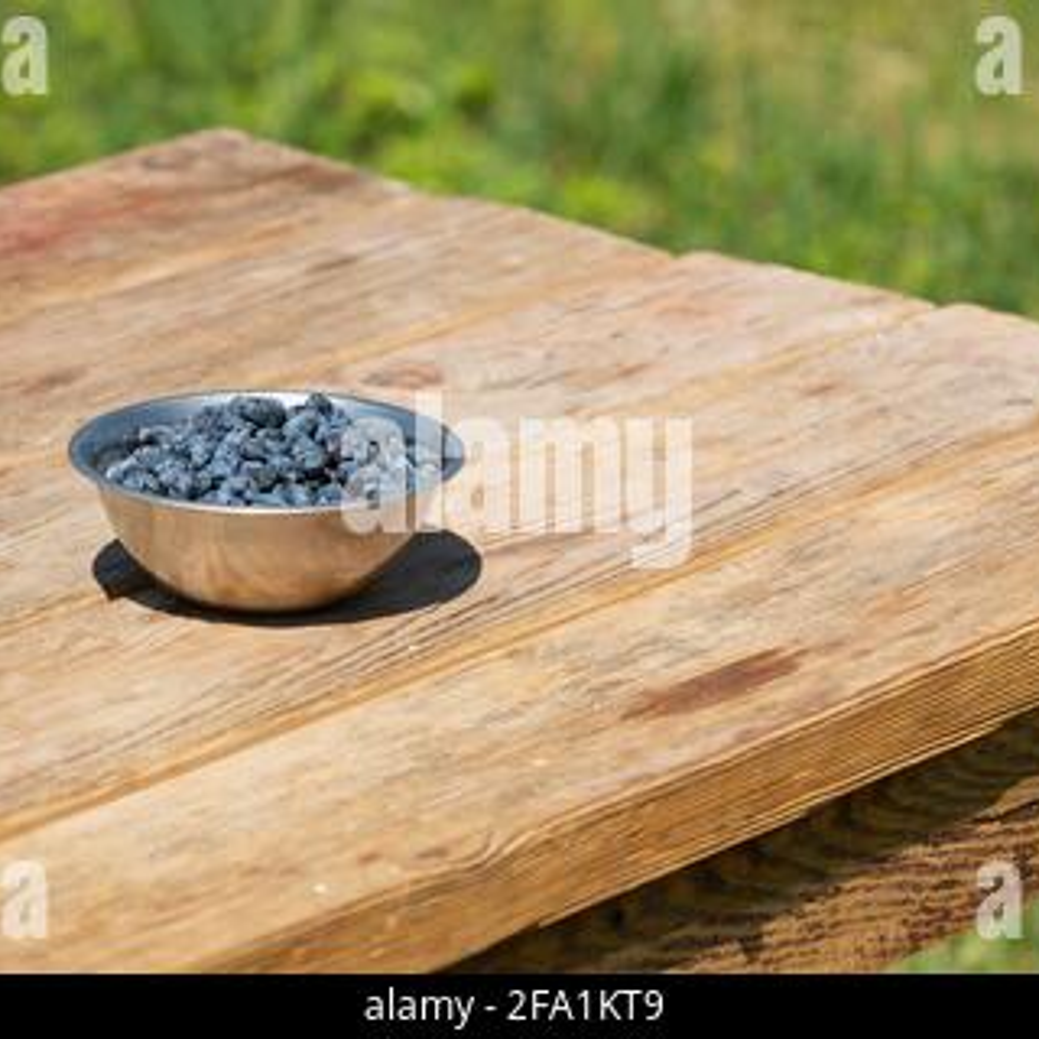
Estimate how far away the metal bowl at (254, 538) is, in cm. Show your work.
Edge pixels: (100, 504), (411, 504)
Physical size ≈ 20.5 cm
Apparent size = 411 - 100 = 311 px
Focal length ≈ 3250 px
Depth = focal length * physical size / apparent size = 3250 * 20.5 / 311 = 214.2 cm
